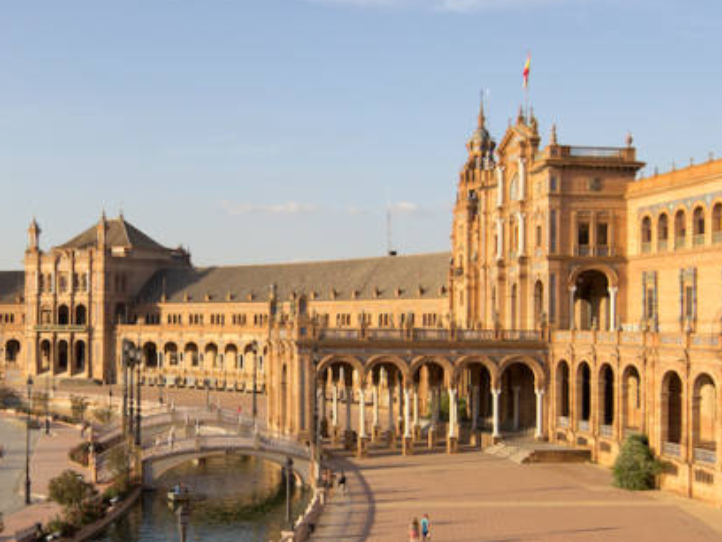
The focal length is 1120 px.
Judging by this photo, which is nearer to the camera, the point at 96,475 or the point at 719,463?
the point at 719,463

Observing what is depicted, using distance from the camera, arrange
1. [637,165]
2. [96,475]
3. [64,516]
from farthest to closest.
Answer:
[637,165] > [96,475] > [64,516]

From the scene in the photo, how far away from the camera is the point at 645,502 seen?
51122mm

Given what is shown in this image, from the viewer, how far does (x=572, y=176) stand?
72.2 meters

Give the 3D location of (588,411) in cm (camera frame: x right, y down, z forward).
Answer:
(1390, 871, 7029)

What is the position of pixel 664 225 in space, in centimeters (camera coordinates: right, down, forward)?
(1809, -265, 6941)

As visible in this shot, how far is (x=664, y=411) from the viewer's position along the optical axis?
57848 millimetres

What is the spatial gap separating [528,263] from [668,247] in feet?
30.1

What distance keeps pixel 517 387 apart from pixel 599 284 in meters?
8.91

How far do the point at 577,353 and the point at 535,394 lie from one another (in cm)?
895

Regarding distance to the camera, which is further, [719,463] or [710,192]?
[710,192]

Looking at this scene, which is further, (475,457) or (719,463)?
(475,457)

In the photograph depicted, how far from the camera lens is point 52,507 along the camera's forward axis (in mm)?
51127

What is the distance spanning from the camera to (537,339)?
70.7 m

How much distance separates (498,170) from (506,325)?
11.3 metres

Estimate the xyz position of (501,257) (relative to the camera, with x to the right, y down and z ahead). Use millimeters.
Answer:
(9453, -849, 77485)

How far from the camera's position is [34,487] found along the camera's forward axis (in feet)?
188

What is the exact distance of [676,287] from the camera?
6766cm

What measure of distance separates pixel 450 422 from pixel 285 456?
11.3m

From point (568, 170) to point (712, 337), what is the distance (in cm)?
2217

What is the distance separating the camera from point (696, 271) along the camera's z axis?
65477mm

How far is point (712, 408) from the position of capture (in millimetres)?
61570

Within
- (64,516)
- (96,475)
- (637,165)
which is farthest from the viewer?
(637,165)
